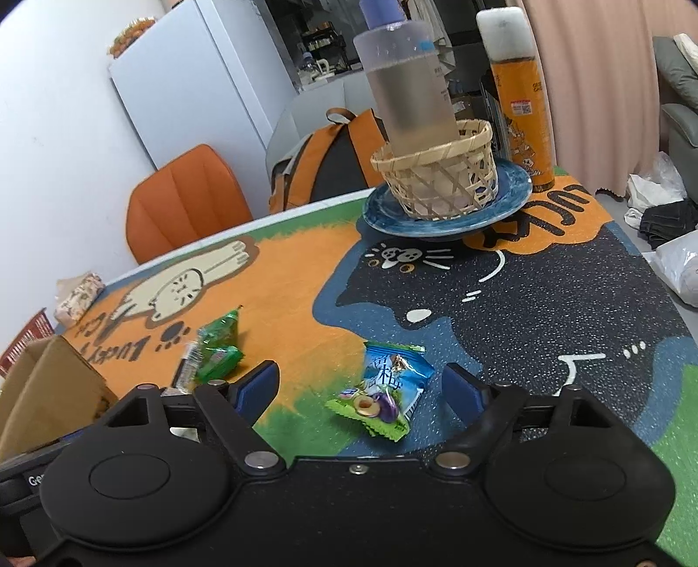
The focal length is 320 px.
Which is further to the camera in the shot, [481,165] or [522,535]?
[481,165]

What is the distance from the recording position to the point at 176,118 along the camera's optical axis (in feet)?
3.045

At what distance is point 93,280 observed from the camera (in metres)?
0.588

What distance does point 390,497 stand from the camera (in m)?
0.048

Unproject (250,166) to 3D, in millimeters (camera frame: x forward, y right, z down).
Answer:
(1043, -376, -425)

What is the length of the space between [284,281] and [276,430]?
6.53 inches

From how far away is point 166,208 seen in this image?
0.997 m

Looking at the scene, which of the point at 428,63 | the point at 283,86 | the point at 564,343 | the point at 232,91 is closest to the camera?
the point at 564,343

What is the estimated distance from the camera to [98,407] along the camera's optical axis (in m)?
0.221

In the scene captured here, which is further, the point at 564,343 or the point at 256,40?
the point at 256,40

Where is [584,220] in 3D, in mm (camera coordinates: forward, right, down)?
(231, 198, -59)

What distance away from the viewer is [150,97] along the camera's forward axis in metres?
0.868

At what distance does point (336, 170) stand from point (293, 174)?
12.1 centimetres

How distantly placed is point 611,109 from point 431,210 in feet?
5.025

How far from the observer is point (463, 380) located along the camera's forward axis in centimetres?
10.6

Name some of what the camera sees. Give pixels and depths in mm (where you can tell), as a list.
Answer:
- orange spray can (521, 96): 232 mm
- box (47, 392)
- frosted bottle (405, 87): 206 mm
- blue plum-candy packet (386, 387): 159 mm
- green packet (219, 353): 226 mm
- woven basket (436, 174): 233 mm

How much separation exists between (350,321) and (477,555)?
21.1 centimetres

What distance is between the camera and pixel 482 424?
0.070 m
